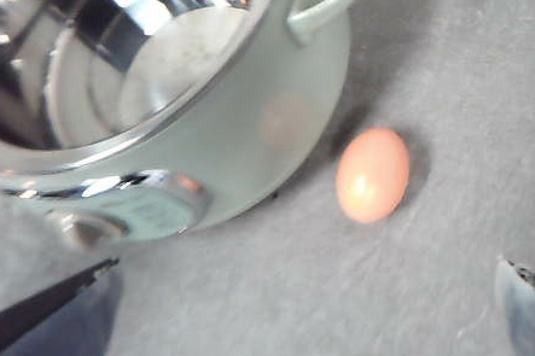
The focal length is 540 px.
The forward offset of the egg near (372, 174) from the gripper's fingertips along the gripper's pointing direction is 18 cm.
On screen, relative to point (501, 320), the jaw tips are higher.
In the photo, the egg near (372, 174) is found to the right of the gripper.
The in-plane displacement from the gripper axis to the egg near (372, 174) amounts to 3 cm right and 4 cm down.
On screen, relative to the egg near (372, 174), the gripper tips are lower.
